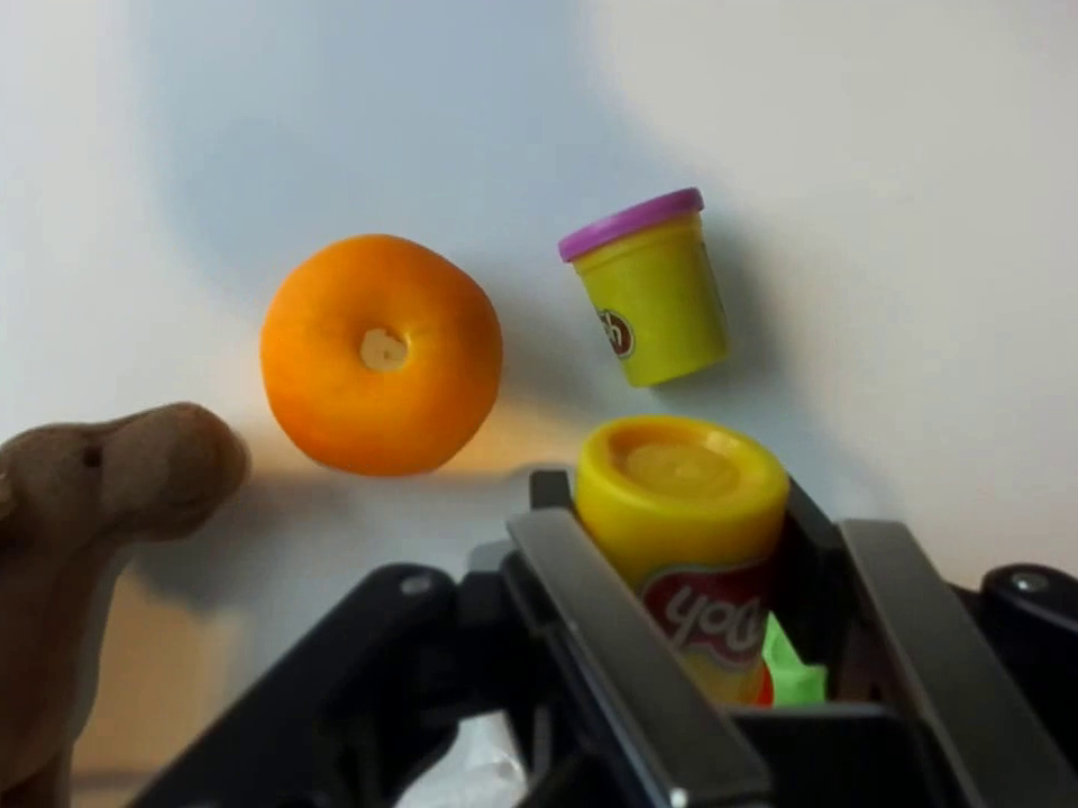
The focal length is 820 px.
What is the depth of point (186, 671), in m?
0.288
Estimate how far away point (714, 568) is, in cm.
13.2
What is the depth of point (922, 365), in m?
0.313
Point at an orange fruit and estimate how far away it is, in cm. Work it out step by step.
Position in the image: (382, 351)
Opposite edges: (261, 355), (501, 355)
Apparent size = 501 - 261 = 240 px
Physical size ≈ 7.6 cm
Depth = focal length · physical size / apparent size = 820 · 7.6 / 240 = 26.0 cm
